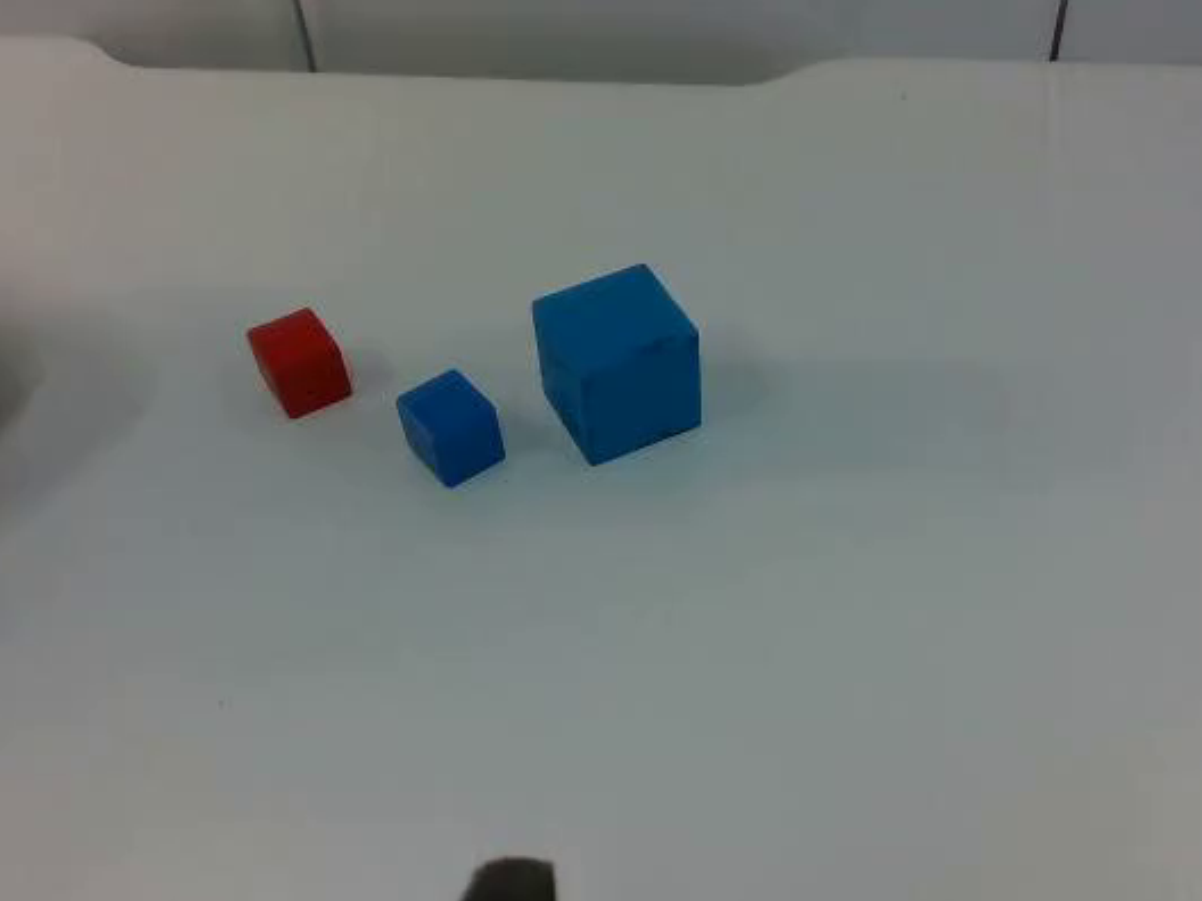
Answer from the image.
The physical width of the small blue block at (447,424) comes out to 0.038 m.
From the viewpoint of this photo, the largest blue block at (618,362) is 0.513 m away.
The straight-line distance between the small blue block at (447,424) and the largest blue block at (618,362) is 0.070 m.
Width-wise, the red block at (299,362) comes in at 0.033 m.
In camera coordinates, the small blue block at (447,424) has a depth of 0.527 m.
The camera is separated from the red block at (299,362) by 0.558 m.
